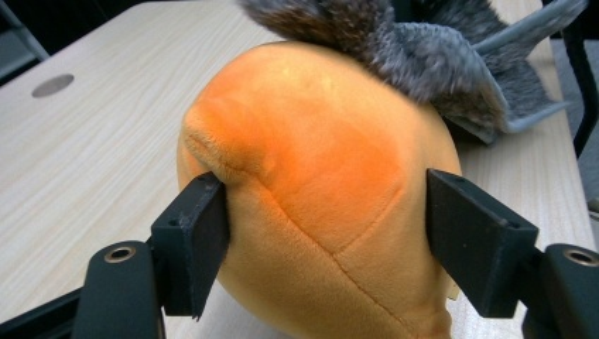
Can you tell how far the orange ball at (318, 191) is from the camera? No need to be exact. roughly 8 cm
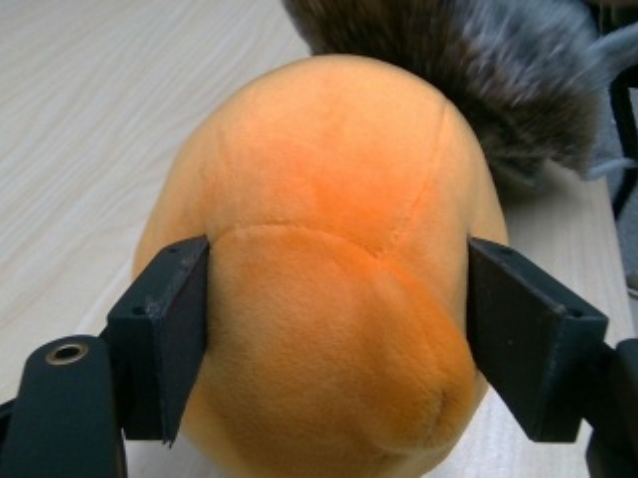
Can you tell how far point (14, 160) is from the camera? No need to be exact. roughly 26 cm
